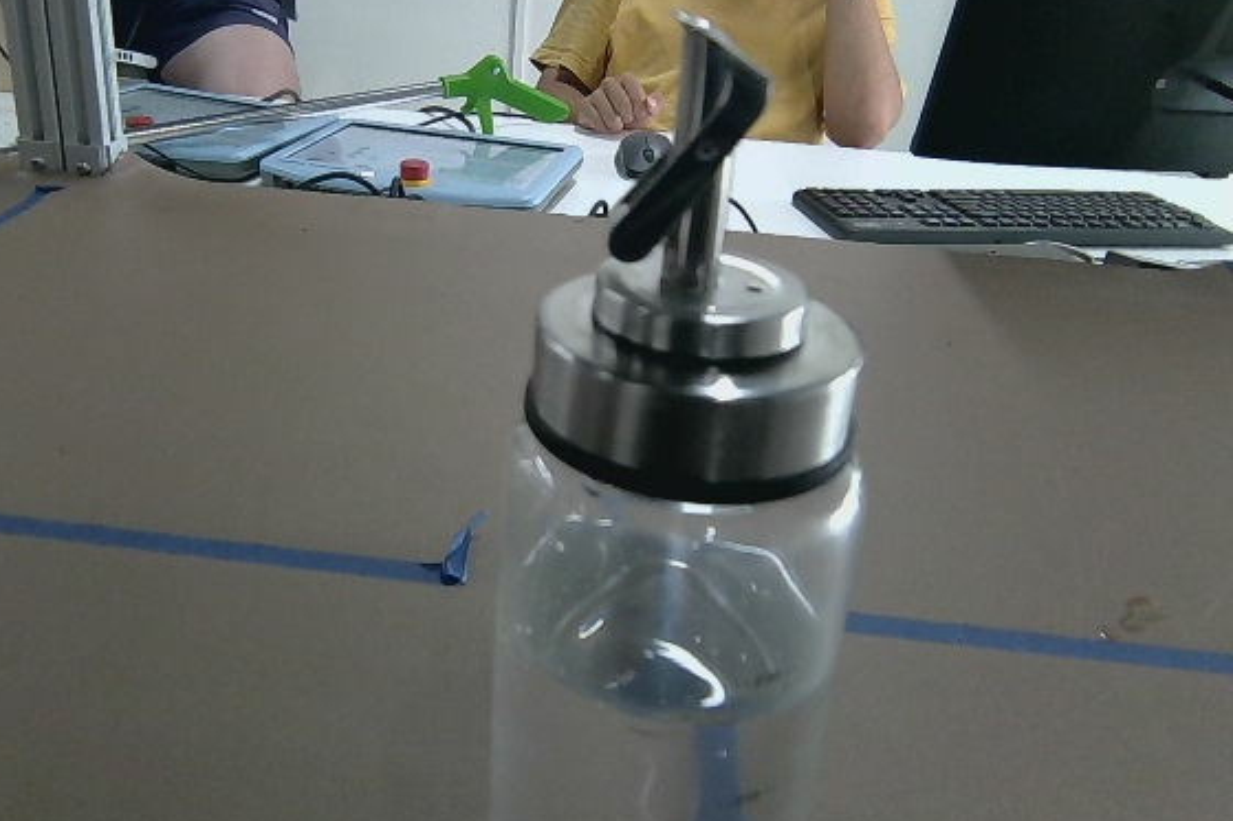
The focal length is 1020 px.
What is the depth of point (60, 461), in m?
0.402
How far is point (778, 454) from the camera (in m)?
0.141
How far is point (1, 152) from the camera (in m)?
0.780
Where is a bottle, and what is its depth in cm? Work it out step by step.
Location: (683, 529)
Edges: (524, 424), (858, 464)
Span in the image = sqrt((858 - 524)**2 + (464 - 424)**2) = 336 px
True span ~ 5.2 cm
Depth = focal length * true span / span in the image = 1020 * 5.2 / 336 = 15.8 cm
